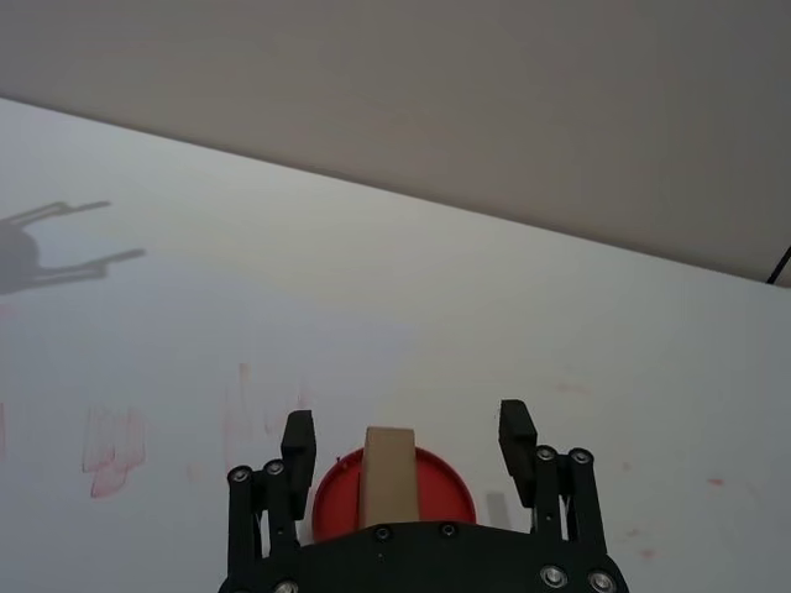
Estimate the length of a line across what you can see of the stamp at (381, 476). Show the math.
Physical size ≈ 1.9 cm
Edge pixels: (361, 476), (417, 476)
Size in pixels = 417 - 361 = 56 px
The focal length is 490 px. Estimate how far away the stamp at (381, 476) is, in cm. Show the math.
Depth = focal length · physical size / size in pixels = 490 · 1.9 / 56 = 16.6 cm
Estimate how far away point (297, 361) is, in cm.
26.8
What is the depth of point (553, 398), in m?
0.264
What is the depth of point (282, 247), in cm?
35.7
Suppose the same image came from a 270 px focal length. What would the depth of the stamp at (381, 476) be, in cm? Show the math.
Depth = focal length · physical size / size in pixels = 270 · 1.9 / 56 = 9.2 cm
